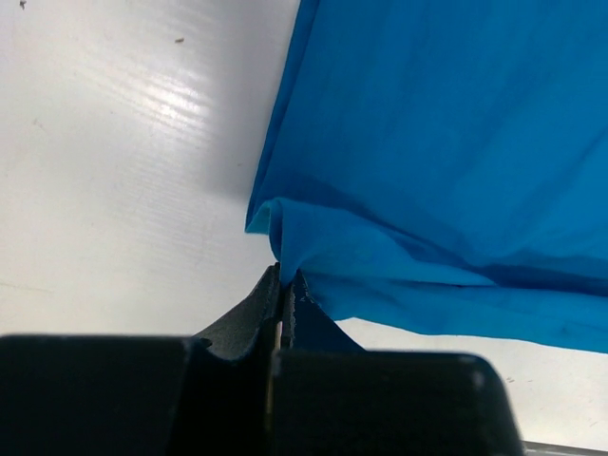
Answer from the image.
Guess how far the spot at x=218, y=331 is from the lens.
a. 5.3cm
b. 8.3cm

b

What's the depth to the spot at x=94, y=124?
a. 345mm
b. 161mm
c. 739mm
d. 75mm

b

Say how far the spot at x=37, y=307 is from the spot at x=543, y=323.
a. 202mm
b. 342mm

b

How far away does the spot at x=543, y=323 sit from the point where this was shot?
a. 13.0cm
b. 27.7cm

b

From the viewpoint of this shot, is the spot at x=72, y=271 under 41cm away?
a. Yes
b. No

a

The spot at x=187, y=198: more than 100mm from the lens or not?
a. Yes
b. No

a

